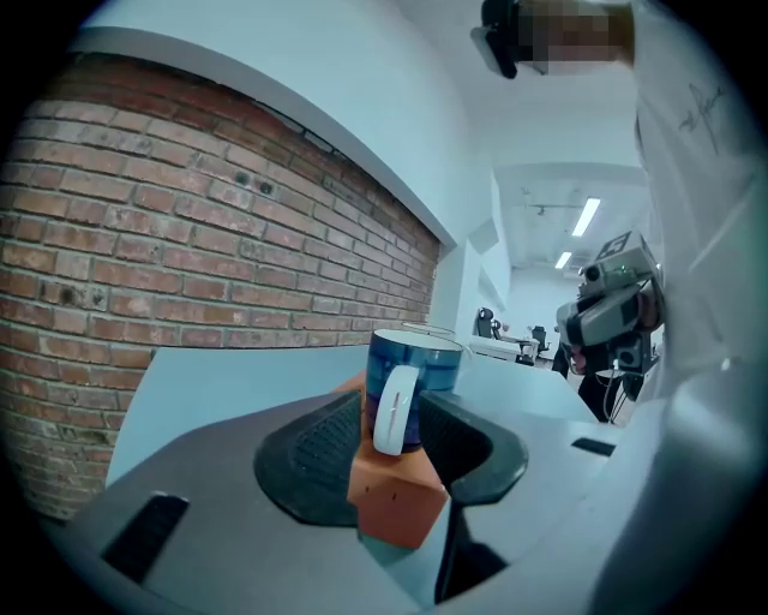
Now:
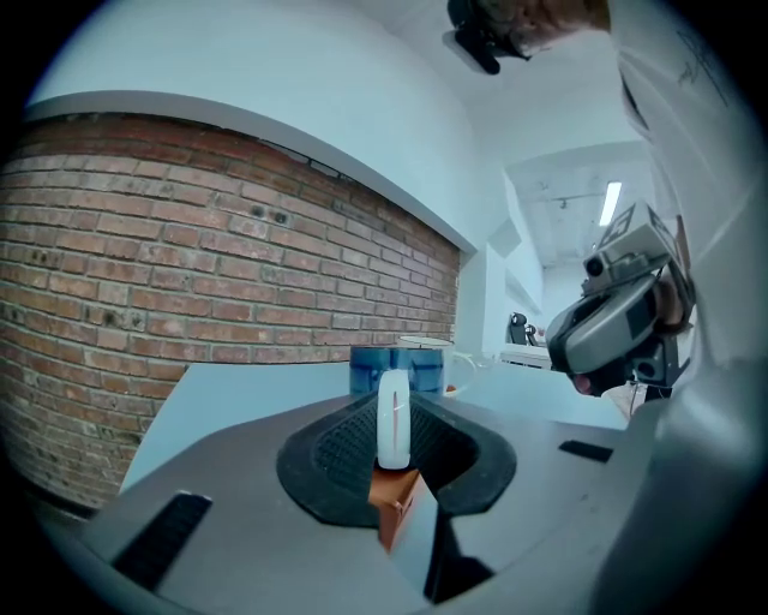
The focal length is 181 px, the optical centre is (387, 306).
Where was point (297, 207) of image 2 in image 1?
[285, 178]
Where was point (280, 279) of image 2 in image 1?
[259, 255]
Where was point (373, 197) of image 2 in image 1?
[364, 179]
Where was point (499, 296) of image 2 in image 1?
[472, 290]
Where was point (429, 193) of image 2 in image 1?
[420, 183]
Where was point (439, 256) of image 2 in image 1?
[421, 246]
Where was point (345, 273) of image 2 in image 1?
[328, 254]
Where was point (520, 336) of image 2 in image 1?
[486, 330]
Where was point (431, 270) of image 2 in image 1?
[411, 260]
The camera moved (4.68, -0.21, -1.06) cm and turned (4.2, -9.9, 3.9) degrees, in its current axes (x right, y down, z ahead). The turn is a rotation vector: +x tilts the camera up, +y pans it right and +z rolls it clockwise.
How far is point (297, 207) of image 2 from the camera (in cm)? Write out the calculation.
Match in image 1: (285, 178)
Lens distortion: too large to triangulate
Depth ≈ 49.3 cm
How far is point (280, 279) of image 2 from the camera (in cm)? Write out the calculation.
Match in image 1: (259, 255)
Lens distortion: too large to triangulate
Depth ≈ 47.8 cm
